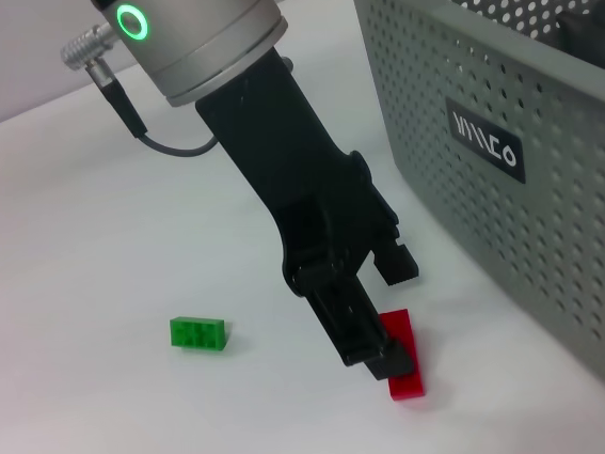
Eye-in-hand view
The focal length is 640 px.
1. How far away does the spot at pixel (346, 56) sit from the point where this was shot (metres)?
~0.60 m
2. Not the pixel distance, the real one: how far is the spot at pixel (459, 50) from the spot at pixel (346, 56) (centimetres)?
~35 cm
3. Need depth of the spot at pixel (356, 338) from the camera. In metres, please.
~0.29 m
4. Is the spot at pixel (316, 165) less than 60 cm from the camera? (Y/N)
Y
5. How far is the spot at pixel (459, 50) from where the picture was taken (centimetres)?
~26 cm
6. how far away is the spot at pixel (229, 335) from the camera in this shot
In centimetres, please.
~38 cm
